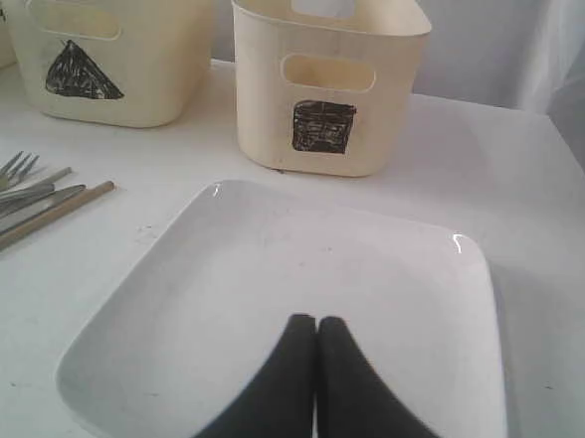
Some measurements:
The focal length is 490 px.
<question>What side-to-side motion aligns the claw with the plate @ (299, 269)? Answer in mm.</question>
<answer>12 left</answer>
